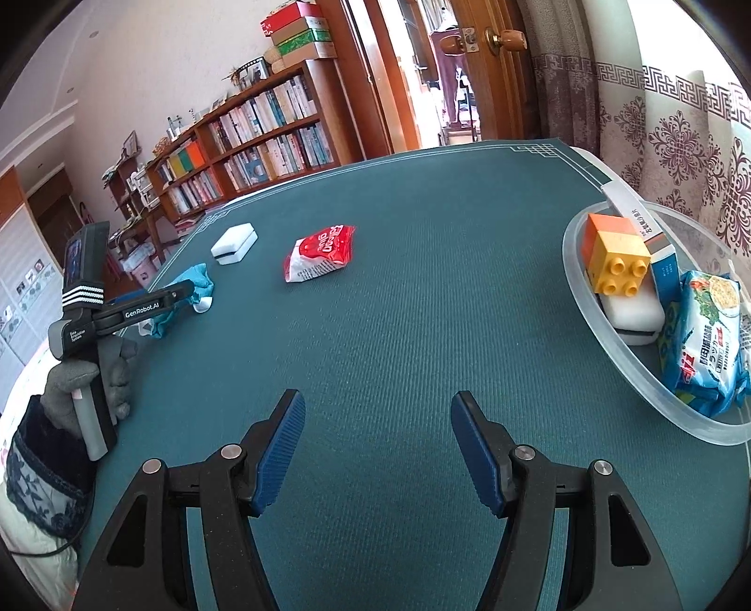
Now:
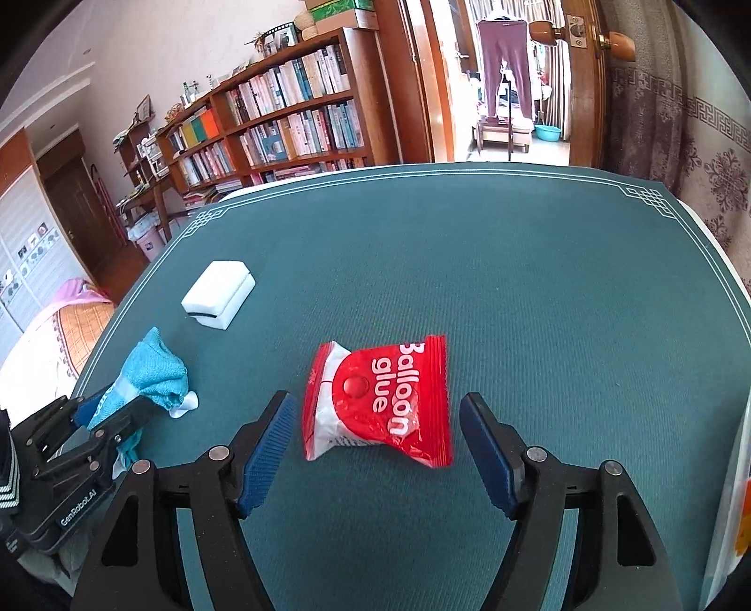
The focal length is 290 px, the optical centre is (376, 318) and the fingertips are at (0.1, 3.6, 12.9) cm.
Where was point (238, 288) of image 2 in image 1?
[247, 237]
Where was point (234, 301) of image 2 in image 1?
[246, 244]
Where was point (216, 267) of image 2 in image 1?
[231, 230]
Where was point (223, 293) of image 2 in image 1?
[239, 238]
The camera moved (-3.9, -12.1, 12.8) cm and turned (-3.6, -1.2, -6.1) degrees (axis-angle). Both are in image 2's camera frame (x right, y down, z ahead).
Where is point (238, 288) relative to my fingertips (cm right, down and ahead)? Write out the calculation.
Same point in image 1: (247, 237)
Lens distortion: too large to triangulate
Estimated depth ≈ 21.1 cm
Right of the camera ≈ -11.0 cm
Down from the camera ≈ -2.3 cm
From the fingertips = (right, down, depth) − fingertips = (-11.0, -2.3, 21.1) − (0.1, 3.6, 12.9) = (-11.1, -5.9, 8.2) cm
Between the fingers? no
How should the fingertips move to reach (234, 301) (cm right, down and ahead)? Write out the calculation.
Same point in image 1: (246, 244)
Lens distortion: too large to triangulate
Estimated depth ≈ 21.0 cm
Right of the camera ≈ -11.3 cm
Down from the camera ≈ -1.3 cm
From the fingertips = (right, down, depth) − fingertips = (-11.3, -1.3, 21.0) − (0.1, 3.6, 12.9) = (-11.4, -4.9, 8.1) cm
Between the fingers? no
